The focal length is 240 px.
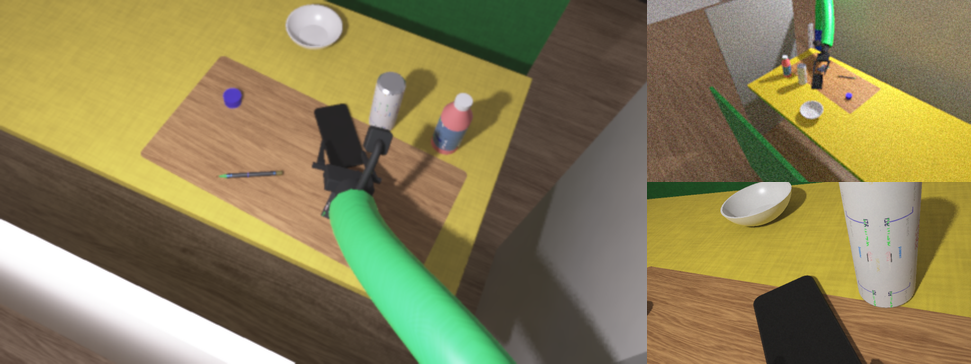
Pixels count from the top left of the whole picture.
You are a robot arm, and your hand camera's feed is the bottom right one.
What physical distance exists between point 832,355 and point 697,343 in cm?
14.6

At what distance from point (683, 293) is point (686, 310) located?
36mm

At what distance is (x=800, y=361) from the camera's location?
192 millimetres

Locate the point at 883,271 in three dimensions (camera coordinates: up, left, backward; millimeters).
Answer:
(1, -58, -180)

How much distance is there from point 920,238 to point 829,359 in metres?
0.177

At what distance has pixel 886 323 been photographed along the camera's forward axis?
0.672ft

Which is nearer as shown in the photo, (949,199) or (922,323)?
(922,323)

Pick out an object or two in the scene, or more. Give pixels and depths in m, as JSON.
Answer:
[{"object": "bowl", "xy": [757, 203], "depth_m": 0.434}, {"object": "phone", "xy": [802, 333], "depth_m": 0.211}, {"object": "can", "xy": [883, 230], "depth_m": 0.154}]

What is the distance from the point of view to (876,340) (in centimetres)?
19.6

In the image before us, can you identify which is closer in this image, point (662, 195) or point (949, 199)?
point (949, 199)

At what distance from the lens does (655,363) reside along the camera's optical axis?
0.243 meters

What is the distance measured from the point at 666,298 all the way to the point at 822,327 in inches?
8.78

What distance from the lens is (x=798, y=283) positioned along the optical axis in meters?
0.258

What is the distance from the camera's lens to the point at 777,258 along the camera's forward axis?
1.034 ft

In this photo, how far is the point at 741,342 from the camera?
232 mm

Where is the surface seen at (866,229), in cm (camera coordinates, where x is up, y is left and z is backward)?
(2.9, -3.9, -15.8)

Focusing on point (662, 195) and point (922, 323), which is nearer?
point (922, 323)

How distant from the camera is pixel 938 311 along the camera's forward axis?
0.200 meters
